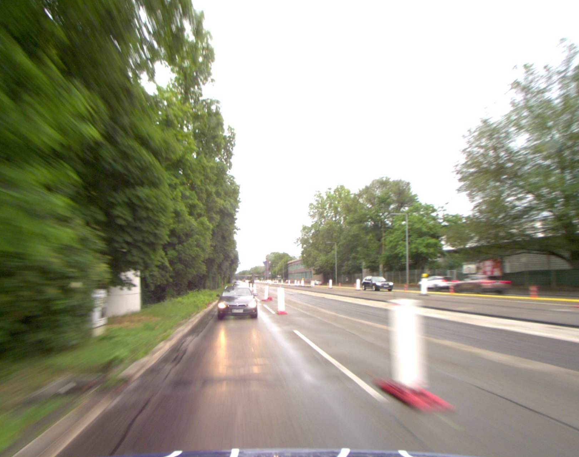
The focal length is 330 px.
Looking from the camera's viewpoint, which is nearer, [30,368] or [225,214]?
[30,368]

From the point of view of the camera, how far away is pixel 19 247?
374 cm

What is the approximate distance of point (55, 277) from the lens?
5359 millimetres

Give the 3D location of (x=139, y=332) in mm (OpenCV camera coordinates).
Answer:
(-4701, 3201, 9170)

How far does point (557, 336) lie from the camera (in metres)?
9.93

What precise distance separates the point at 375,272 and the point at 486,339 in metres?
65.4

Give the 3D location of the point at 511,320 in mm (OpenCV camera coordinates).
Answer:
(7700, 3368, 12611)

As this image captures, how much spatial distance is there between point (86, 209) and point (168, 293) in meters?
17.5

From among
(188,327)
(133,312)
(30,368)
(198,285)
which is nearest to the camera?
(30,368)

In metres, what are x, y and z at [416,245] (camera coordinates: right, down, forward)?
(17.43, 2.79, 50.22)

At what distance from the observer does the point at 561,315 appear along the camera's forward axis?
1316 cm

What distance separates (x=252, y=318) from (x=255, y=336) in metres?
4.19

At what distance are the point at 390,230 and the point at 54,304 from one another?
66.5 meters

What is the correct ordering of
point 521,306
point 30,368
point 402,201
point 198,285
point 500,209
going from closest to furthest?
point 30,368 < point 521,306 < point 500,209 < point 198,285 < point 402,201

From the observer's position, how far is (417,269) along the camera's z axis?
54.9 meters

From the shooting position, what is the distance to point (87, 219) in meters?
9.33

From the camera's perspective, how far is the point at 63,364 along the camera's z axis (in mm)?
5419

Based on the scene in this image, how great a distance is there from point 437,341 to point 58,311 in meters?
9.49

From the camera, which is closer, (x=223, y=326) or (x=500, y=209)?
(x=223, y=326)

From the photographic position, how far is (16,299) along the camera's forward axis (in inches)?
178

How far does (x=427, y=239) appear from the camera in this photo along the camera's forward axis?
49258 millimetres

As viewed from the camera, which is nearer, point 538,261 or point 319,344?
point 319,344

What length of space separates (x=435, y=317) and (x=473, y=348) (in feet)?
21.2
